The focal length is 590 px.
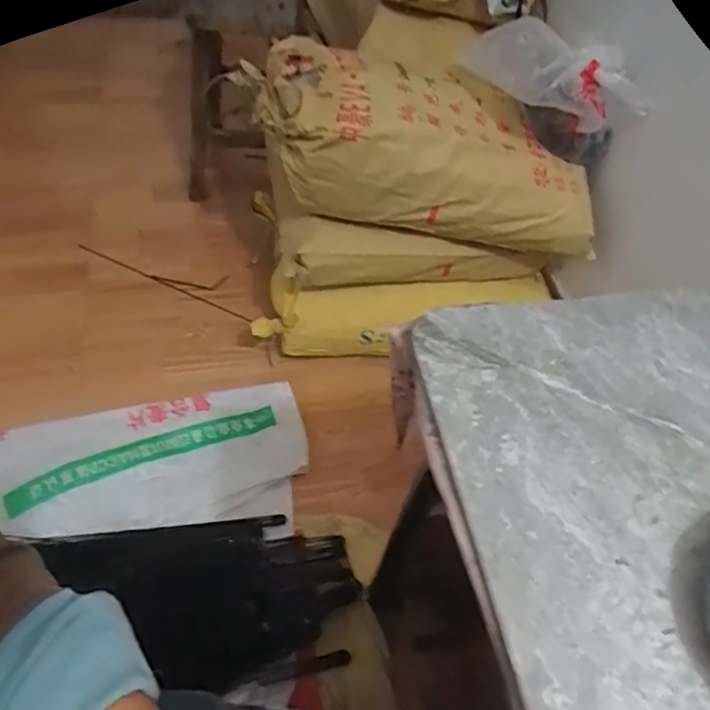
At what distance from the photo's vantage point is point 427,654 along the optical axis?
3.336ft

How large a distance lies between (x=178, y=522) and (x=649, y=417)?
92.9 cm

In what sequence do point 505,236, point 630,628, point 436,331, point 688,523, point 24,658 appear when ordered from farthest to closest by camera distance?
point 505,236 → point 436,331 → point 688,523 → point 630,628 → point 24,658

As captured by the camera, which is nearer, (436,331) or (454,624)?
(436,331)

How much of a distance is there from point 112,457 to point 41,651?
95.8 centimetres

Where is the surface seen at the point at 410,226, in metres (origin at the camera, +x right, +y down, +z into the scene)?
(0.111, -0.260, 1.198)

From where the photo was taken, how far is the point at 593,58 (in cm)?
103.5

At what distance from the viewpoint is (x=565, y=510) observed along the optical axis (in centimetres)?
36.0

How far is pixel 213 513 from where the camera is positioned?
1122 mm

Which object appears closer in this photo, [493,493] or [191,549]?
[493,493]

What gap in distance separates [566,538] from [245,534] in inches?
31.77

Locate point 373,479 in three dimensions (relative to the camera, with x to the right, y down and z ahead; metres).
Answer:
(0.039, 0.260, 1.246)

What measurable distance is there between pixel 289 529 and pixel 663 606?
871 millimetres

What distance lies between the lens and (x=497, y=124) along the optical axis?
1203mm

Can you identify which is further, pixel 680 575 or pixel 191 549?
pixel 191 549

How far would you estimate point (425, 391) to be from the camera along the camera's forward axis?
411 millimetres

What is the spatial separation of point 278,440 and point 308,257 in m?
0.38

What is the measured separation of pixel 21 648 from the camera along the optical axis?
258 mm

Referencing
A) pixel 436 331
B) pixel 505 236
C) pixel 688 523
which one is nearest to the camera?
pixel 688 523

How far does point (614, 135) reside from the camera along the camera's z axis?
1165 millimetres

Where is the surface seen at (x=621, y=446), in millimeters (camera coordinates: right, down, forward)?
(176, 61, 394)

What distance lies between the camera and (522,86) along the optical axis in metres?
1.08

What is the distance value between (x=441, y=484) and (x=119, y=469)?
95.3 centimetres
